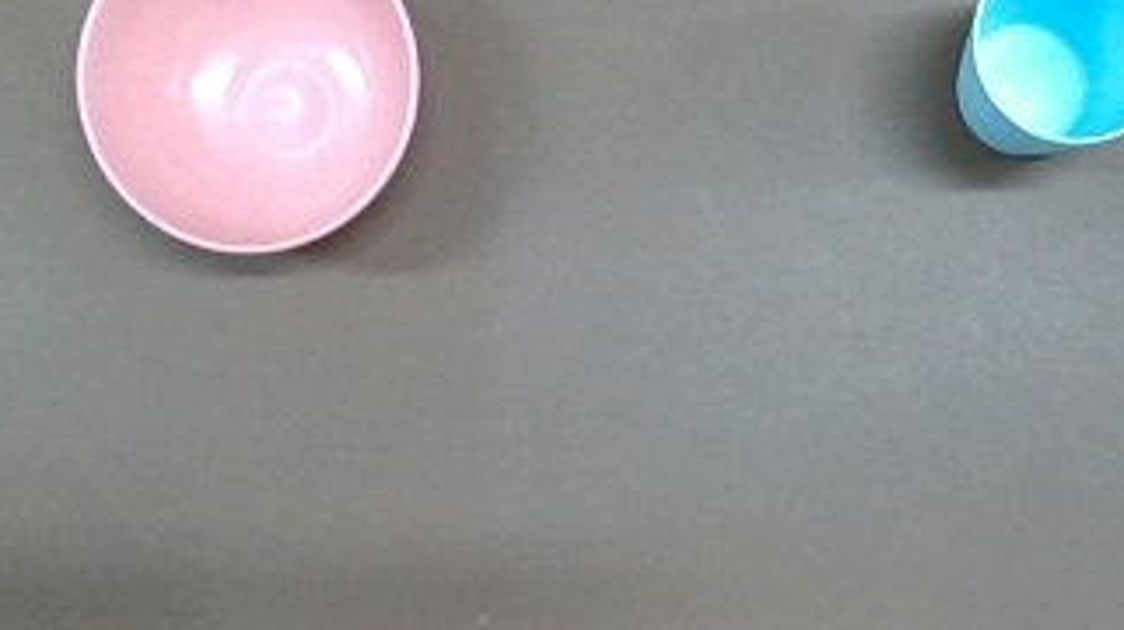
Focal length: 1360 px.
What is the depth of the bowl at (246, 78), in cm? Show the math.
Physical size ≈ 13.3 cm
Edges: (78, 78), (418, 78)
Size in the image = 418 - 78 = 340 px
Distance = focal length * physical size / size in the image = 1360 * 13.3 / 340 = 53.2 cm
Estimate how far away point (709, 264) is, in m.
0.57
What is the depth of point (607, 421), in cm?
57.7
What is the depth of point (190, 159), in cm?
55.6
